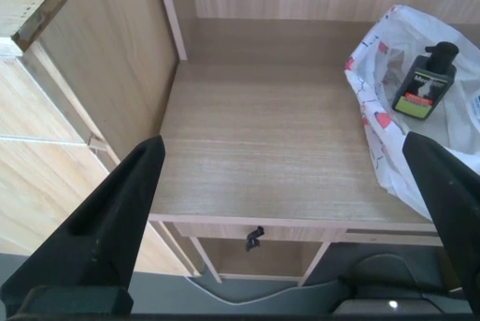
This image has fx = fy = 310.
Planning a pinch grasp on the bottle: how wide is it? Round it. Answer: roughly 6 centimetres
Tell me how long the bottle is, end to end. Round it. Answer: roughly 13 centimetres
